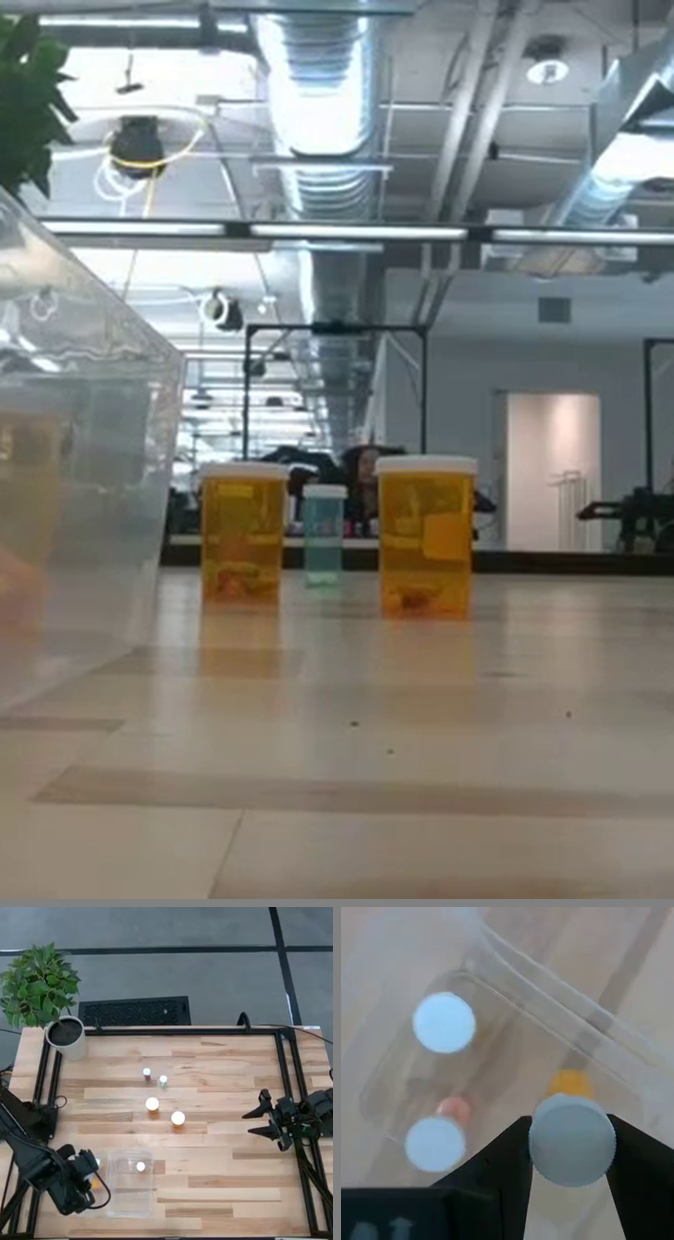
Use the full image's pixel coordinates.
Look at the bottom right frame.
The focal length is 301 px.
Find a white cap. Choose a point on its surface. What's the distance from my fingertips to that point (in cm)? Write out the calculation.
Where the fingertips would meet: pixel (566, 1129), depth: about 11.0 cm
White cap: pixel (573, 1138), depth: about 8.5 cm
Forward = object depth - fingertip depth = 8.5 - 11.0 = -2.5 cm
Right of the fingertips: about 0.0 cm
Down from the fingertips: about -0.2 cm
Straight-line distance = sqrt(forward^2 + right^2 + down^2) = sqrt((-2.5)^2 + 0.0^2 + (-0.2)^2) = 2.5 cm
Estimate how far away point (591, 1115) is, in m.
0.08
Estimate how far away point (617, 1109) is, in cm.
21.9
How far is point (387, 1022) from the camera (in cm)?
18.8
